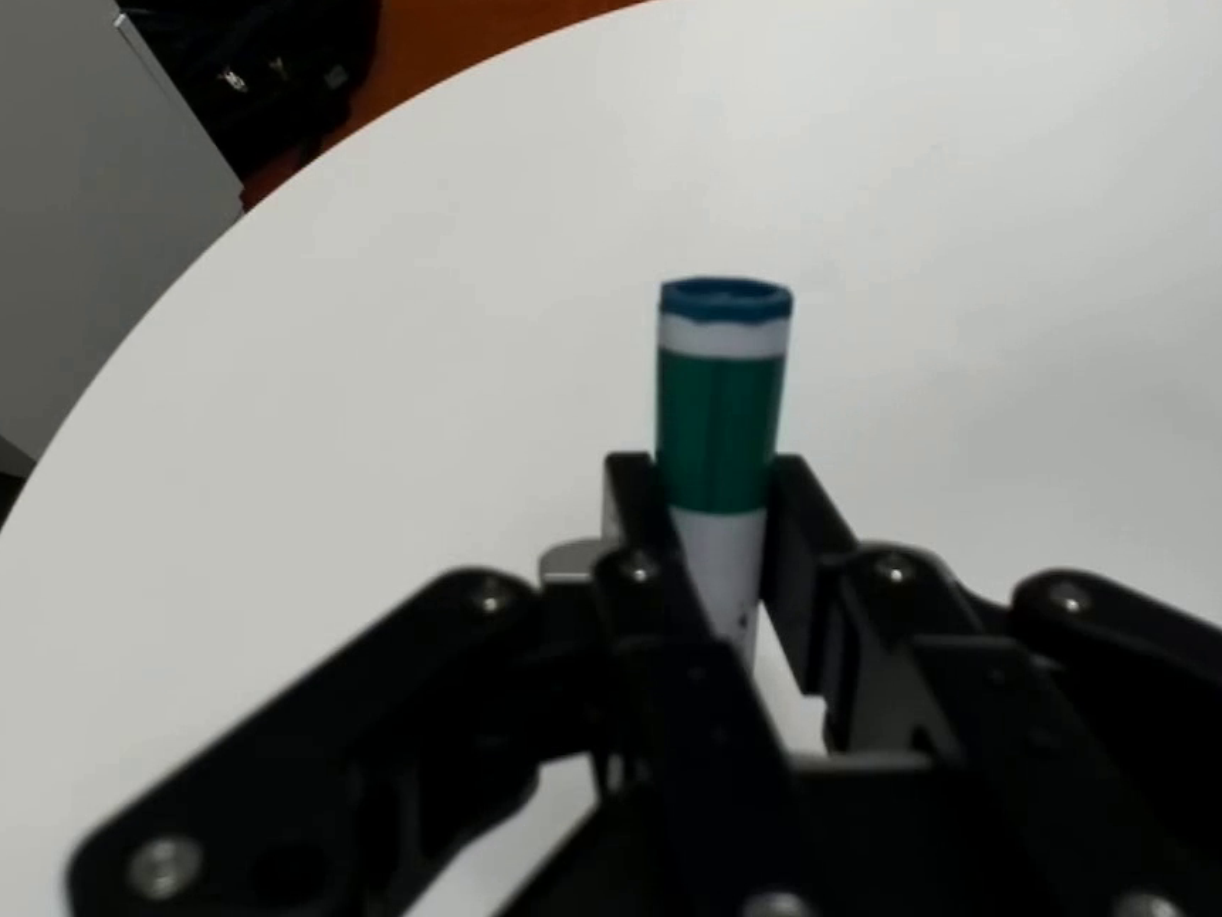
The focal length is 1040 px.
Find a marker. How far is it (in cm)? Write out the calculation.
Pixel: (721, 412)
Endpoints: (658, 466), (767, 479)
Size in pixels = √((767 − 658)² + (479 − 466)²) = 110 px
Real size ≈ 1.6 cm
Distance = focal length × real size / size in pixels = 1040 × 1.6 / 110 = 15.1 cm
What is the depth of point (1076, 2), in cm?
39.4
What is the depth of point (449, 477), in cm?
36.0
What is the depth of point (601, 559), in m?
0.130
